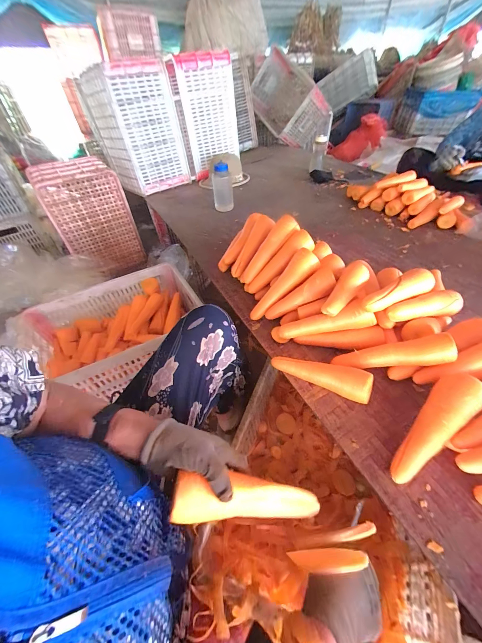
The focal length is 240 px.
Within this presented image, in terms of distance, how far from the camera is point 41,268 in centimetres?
113.8

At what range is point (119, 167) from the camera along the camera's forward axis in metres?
1.277

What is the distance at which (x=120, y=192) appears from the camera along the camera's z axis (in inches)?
45.21

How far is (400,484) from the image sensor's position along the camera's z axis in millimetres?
363

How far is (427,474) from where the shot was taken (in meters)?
0.373

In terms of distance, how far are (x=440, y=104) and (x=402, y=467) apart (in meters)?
2.741

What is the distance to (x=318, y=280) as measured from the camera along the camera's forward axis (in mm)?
541

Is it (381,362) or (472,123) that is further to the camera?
(472,123)

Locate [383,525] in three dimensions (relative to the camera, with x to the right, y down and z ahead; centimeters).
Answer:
(28.4, 40.6, 48.6)

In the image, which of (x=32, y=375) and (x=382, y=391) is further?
(x=382, y=391)

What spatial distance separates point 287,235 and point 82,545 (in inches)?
24.90

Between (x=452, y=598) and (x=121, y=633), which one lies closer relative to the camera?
(x=121, y=633)

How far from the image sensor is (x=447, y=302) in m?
0.500

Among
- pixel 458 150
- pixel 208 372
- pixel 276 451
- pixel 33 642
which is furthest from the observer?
pixel 458 150

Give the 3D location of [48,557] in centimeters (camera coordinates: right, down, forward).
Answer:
(-14.8, 18.2, 18.7)

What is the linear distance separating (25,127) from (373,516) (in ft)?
8.445

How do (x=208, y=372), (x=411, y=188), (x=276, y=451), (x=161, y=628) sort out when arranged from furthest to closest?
1. (x=411, y=188)
2. (x=276, y=451)
3. (x=208, y=372)
4. (x=161, y=628)

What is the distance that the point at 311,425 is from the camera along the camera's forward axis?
0.632m

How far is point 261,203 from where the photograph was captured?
1059mm

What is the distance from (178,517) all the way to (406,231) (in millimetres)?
1044

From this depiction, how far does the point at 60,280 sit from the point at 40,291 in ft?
0.326

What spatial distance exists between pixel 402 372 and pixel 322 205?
0.846 metres

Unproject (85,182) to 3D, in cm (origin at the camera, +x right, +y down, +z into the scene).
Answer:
(-67.5, -59.9, 105.4)
